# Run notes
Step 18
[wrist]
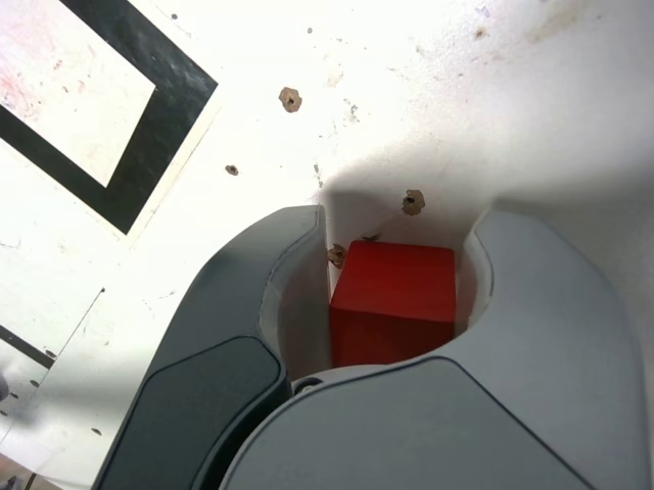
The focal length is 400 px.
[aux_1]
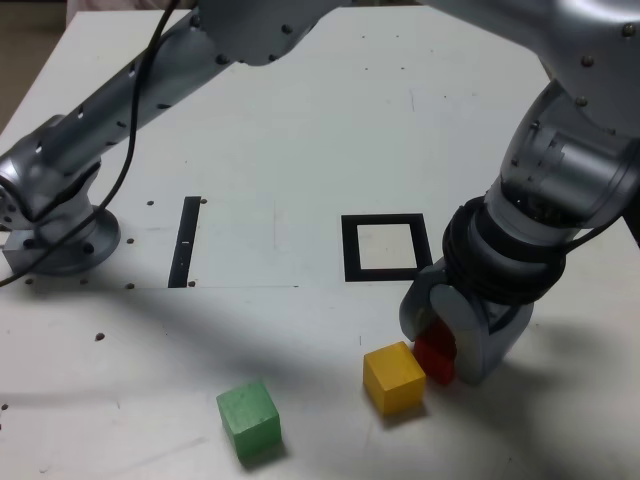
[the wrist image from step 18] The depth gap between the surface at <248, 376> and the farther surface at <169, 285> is 13.8 centimeters.
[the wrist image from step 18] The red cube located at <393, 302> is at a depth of 12.4 centimeters.
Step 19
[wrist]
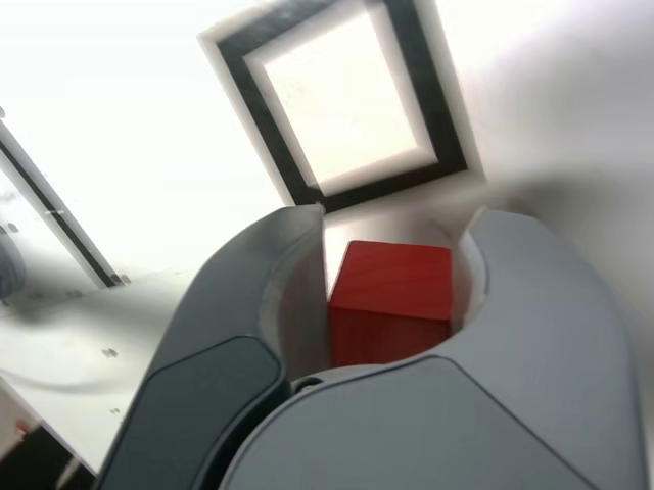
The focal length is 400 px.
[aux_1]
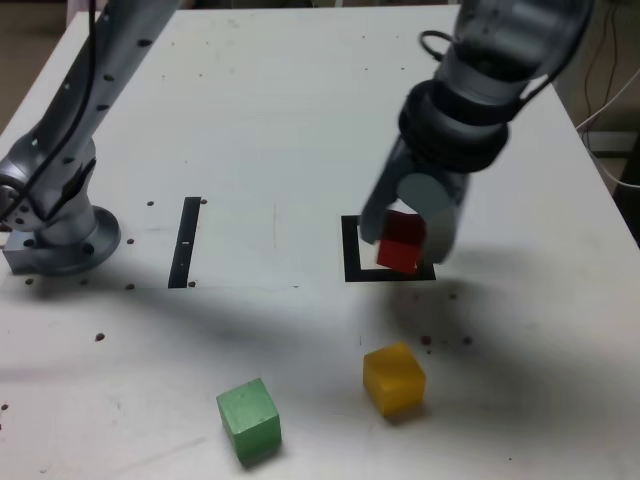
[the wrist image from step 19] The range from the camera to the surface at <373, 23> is 16.5 centimeters.
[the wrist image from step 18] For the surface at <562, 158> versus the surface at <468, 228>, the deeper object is the surface at <468, 228>.
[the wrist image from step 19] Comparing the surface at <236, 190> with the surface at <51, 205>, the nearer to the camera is the surface at <236, 190>.
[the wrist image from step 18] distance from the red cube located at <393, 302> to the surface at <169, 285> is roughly 13.2 centimeters
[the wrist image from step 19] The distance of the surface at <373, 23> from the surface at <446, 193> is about 8.2 centimeters.
